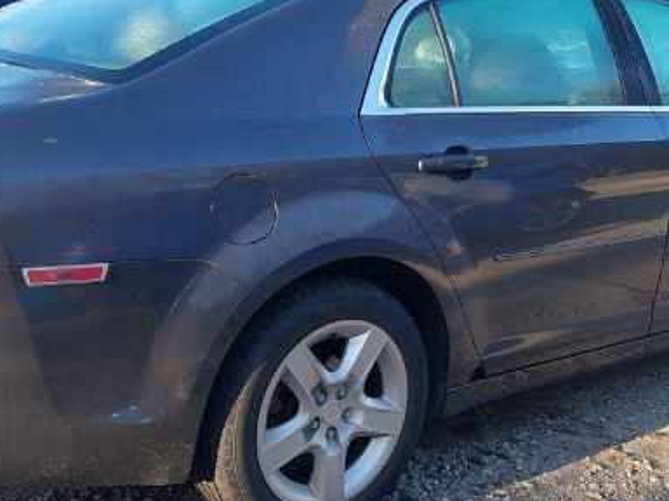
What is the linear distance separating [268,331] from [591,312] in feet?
4.27

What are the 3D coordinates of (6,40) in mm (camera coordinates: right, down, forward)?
(-1012, -646, 3457)

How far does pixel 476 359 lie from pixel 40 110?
1.52 metres

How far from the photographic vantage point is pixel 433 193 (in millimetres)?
3176

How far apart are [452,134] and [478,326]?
586mm

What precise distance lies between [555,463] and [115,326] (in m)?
1.71

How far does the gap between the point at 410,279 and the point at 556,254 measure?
22.6 inches

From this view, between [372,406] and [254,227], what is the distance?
0.70 m

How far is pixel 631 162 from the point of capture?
3678 millimetres

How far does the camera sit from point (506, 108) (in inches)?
135

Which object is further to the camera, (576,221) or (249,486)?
(576,221)

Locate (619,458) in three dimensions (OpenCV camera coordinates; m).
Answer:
(0.96, 0.70, 3.76)

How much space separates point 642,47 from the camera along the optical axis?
12.8 ft

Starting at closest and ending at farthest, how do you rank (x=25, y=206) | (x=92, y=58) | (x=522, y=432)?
(x=25, y=206), (x=92, y=58), (x=522, y=432)

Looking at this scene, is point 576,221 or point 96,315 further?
point 576,221

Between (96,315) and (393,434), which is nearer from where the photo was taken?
(96,315)

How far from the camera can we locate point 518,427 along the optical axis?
3.97 metres

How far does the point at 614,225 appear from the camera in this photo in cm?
366

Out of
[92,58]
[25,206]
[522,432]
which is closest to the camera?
[25,206]

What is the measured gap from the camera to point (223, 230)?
2.77 m

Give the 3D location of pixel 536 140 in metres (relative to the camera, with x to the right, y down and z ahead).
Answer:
(0.62, -0.34, 3.44)

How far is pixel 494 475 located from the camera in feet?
11.8

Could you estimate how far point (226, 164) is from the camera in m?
2.79
